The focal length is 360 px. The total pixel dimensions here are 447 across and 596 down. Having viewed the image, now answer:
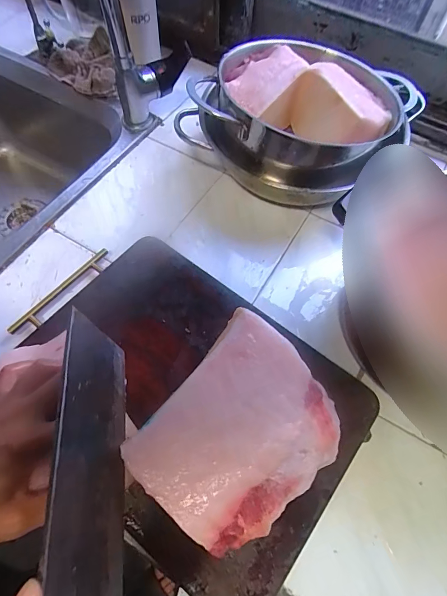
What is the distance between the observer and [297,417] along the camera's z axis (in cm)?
26.3

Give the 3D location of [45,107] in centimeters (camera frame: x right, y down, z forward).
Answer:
(-34.9, -37.4, 69.7)

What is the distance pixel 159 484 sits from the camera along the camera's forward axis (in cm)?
23.8

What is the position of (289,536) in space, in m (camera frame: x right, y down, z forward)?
(0.060, 0.217, 0.323)

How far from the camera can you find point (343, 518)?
0.347 metres

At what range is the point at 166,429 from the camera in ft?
0.803

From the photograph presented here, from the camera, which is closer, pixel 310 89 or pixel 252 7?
pixel 310 89

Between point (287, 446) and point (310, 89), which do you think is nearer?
point (287, 446)

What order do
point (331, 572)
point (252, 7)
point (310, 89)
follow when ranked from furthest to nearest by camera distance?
1. point (252, 7)
2. point (310, 89)
3. point (331, 572)

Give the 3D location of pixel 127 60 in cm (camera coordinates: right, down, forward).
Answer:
(-13.5, -33.5, 50.1)

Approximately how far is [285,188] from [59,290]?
310mm

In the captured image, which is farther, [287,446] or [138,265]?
[138,265]

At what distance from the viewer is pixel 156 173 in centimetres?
56.0

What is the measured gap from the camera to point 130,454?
242 millimetres

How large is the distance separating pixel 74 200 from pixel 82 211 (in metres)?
0.020

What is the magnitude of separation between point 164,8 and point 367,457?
749mm

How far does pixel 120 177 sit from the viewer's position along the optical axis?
55.4cm

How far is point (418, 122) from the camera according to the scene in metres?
0.561

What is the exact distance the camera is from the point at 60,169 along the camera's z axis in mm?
795

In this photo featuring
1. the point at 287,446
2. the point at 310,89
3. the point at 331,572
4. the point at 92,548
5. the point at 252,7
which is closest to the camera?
the point at 92,548

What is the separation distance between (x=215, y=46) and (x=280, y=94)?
24.2cm

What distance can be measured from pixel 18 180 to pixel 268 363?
0.789 metres

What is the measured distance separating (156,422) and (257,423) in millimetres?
71
